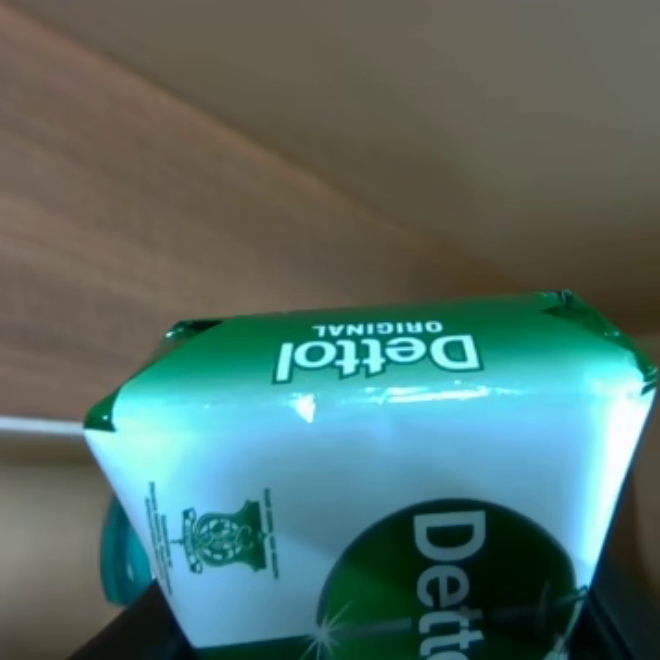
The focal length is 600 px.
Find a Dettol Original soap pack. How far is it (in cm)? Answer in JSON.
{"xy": [358, 455], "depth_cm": 5.8}
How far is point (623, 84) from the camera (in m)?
0.458
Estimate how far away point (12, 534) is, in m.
0.323
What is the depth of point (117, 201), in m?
0.422
